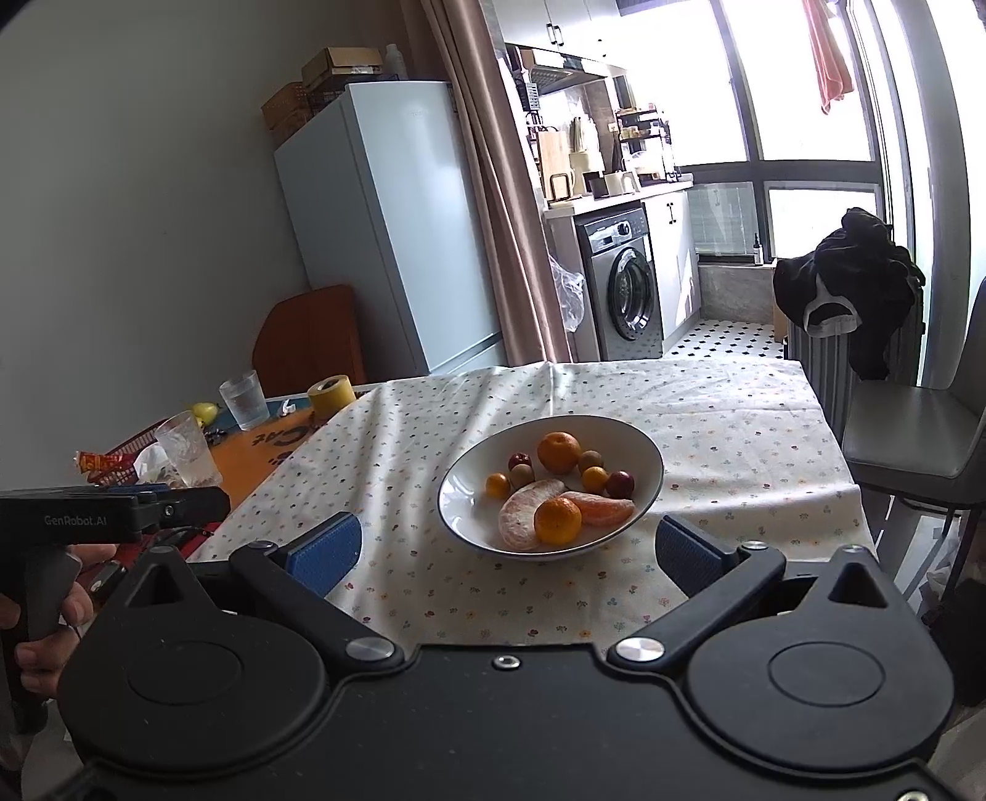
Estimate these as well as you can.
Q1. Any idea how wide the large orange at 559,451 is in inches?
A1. My estimate is 1.7 inches.

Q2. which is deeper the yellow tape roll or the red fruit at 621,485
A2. The yellow tape roll.

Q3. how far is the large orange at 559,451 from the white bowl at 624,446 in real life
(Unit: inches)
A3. ~2.5 inches

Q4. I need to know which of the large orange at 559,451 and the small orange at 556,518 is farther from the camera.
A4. That's the large orange.

